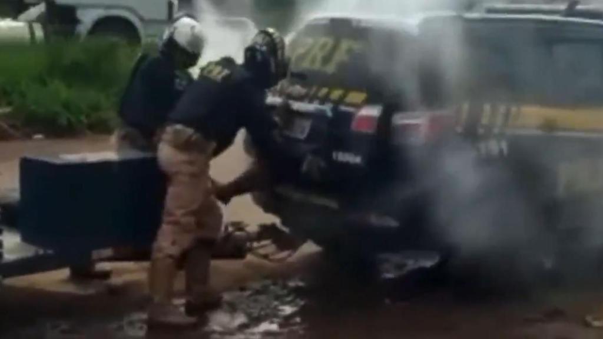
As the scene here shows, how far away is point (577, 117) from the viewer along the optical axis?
316 inches

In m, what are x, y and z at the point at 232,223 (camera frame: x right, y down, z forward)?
(-0.46, 0.36, 8.88)

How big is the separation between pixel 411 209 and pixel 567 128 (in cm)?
111

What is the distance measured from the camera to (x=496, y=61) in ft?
26.2

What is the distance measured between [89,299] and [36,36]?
11.4 meters

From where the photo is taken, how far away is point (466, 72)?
789 centimetres

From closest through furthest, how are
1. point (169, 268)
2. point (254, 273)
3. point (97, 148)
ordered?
point (169, 268), point (254, 273), point (97, 148)

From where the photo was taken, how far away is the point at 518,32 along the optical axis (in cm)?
809

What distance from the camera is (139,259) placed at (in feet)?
25.6

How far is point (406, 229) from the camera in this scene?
772cm

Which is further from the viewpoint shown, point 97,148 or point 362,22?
point 97,148

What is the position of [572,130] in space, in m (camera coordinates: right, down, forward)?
(1.62, -0.23, 7.99)

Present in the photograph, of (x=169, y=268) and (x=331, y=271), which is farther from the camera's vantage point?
(x=331, y=271)

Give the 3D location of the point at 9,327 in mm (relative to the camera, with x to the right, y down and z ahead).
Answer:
(-1614, 873, 7367)

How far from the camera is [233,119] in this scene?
7.45 m

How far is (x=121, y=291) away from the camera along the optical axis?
8.24m

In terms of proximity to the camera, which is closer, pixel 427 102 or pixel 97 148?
pixel 427 102

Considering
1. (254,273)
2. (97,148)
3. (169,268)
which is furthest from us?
(97,148)

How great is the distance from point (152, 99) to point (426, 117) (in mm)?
1616

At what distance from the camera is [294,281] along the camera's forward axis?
342 inches

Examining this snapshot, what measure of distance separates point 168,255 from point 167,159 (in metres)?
0.53

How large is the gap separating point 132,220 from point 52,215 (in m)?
0.48

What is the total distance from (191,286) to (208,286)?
0.39ft
